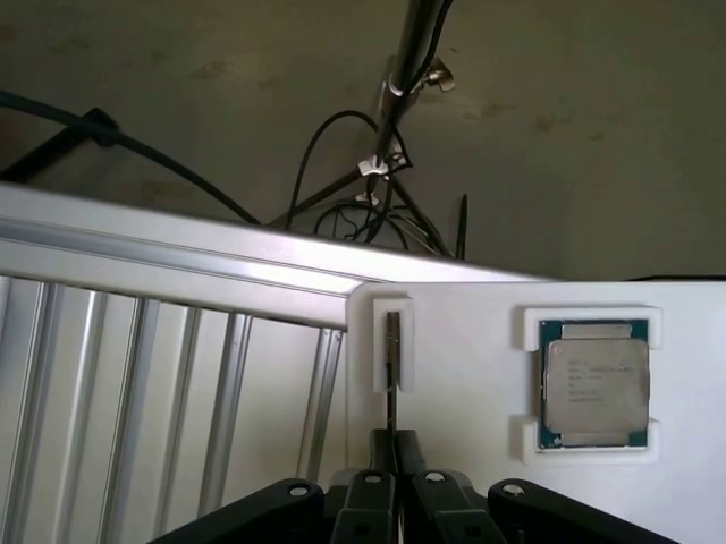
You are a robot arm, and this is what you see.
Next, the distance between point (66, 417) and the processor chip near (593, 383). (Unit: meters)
approx. 0.221 meters
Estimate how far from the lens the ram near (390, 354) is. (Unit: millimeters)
approx. 173 millimeters
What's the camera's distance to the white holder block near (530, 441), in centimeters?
approx. 18.3 centimeters
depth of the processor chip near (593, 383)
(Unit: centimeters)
approx. 17.8 centimeters
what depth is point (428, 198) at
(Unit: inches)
approx. 40.8 inches
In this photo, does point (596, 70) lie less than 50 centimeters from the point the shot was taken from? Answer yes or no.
no
